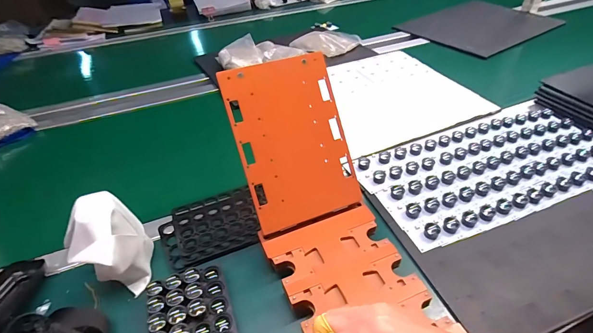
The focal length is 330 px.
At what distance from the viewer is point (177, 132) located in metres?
1.055

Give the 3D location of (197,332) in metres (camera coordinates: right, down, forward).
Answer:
(-0.115, 0.194, 0.393)

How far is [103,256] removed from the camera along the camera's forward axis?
395 millimetres

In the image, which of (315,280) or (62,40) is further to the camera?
(62,40)

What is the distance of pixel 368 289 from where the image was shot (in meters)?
0.417

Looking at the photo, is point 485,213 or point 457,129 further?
point 457,129

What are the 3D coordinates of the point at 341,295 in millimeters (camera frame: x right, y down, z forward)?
(55, 159, 413)

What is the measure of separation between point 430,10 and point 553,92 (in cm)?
68.3

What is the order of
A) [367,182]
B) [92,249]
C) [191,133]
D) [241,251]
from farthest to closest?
[191,133], [367,182], [241,251], [92,249]

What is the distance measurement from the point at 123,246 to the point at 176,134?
0.685 meters

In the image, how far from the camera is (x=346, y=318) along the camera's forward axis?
265 millimetres

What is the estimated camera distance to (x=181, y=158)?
1.099 metres

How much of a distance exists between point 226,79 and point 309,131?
0.138 meters

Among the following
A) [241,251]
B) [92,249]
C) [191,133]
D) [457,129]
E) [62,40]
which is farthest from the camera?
[62,40]

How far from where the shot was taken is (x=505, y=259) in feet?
1.568

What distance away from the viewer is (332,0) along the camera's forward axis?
1.457 meters

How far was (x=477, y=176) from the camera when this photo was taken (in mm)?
593

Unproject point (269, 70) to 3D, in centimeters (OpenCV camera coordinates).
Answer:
(-3.9, -13.6, 47.3)

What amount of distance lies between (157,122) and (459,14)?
1133 mm

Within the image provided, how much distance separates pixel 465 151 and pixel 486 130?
0.294 ft

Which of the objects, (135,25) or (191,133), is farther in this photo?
(135,25)

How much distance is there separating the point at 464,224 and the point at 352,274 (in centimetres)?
20.3

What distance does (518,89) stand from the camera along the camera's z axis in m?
1.437
